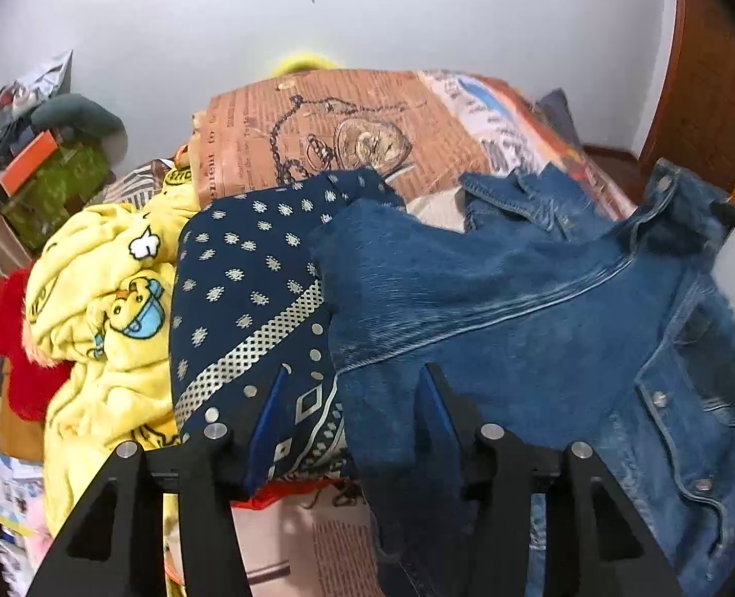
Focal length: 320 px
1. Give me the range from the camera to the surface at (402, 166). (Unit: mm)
From the look of it, the surface at (402, 166) is 419 mm from the camera.
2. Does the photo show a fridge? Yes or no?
no
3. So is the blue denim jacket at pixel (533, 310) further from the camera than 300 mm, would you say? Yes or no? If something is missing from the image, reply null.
no
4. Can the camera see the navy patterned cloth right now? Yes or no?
yes
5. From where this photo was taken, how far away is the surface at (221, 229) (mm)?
The z-distance from the camera to the surface at (221, 229) is 221 mm.
